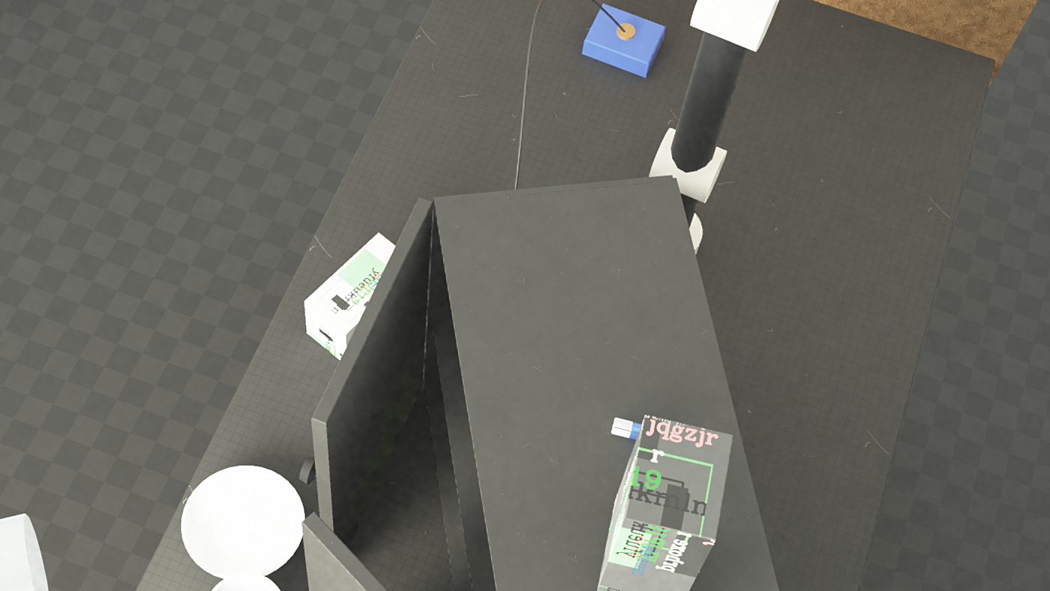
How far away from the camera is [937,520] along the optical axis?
107.35 inches

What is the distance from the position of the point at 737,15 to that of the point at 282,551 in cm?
73.5

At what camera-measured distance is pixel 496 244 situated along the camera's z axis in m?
1.454

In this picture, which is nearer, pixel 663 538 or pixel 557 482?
pixel 663 538

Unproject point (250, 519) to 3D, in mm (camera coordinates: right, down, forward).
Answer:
(-298, 243, 1715)

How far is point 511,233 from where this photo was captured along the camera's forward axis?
4.793 ft

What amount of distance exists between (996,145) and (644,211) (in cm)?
185.2

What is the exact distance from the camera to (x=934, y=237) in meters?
1.972

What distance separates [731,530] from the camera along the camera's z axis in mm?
1336

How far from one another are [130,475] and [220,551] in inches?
39.77

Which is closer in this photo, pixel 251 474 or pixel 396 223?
pixel 251 474

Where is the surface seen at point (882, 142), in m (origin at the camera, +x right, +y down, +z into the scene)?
(0.461, -0.197, 2.036)

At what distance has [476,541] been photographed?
151.7cm

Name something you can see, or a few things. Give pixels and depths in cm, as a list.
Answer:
- bowl [242,522]: 171.3 cm

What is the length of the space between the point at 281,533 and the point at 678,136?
1.998 feet

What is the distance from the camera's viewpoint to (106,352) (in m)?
2.754

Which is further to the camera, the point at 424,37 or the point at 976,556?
the point at 976,556

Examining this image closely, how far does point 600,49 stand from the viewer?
204.2 centimetres
